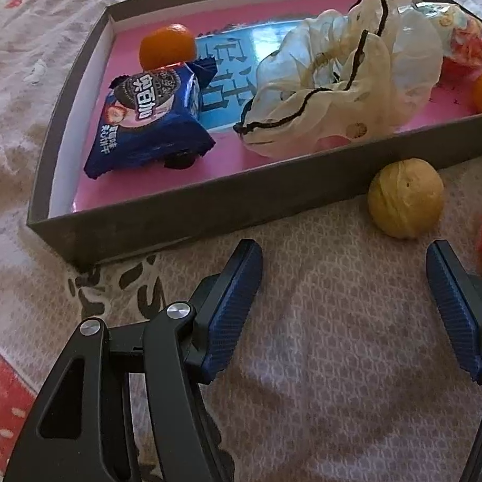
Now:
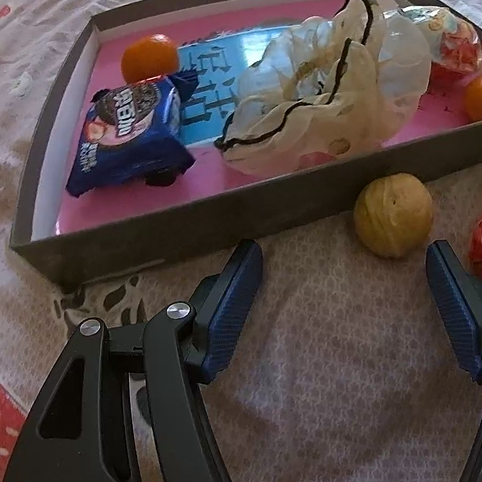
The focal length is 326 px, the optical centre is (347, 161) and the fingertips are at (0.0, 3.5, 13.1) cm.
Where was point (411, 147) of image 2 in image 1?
[422, 134]
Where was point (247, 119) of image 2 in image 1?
[265, 105]
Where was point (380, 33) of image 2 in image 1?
[394, 27]
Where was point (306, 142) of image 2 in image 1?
[324, 126]
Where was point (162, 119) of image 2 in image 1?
[183, 104]
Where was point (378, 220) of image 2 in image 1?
[392, 202]
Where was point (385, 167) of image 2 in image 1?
[396, 155]
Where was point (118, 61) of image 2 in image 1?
[135, 49]
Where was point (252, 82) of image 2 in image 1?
[270, 71]
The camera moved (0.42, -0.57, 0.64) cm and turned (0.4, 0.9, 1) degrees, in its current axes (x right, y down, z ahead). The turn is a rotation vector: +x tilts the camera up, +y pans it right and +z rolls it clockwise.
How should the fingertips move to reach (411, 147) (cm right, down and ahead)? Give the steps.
Match in image 1: (422, 134)
Lens distortion: too large to triangulate
Depth ~ 13.0 cm
Right of the camera = (x - centre x) * depth / focal length = (411 - 347) * 13.0 / 326 = 2.6 cm
Down from the camera = (y - centre y) * depth / focal length = (147 - 161) * 13.0 / 326 = -0.6 cm
From the fingertips = (right, down, depth) - fingertips = (2.6, -0.6, 13.0) - (0.0, 3.5, 13.1) = (2.6, -4.1, -0.1) cm
Between the fingers? no
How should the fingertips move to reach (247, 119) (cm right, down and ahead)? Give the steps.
Match in image 1: (265, 105)
Lens distortion: too large to triangulate
Depth ~ 13.6 cm
Right of the camera = (x - centre x) * depth / focal length = (247 - 347) * 13.6 / 326 = -4.2 cm
Down from the camera = (y - centre y) * depth / focal length = (119 - 161) * 13.6 / 326 = -1.8 cm
From the fingertips = (right, down, depth) - fingertips = (-4.2, -1.8, 13.6) - (0.0, 3.5, 13.1) = (-4.2, -5.3, 0.5) cm
Between the fingers? no
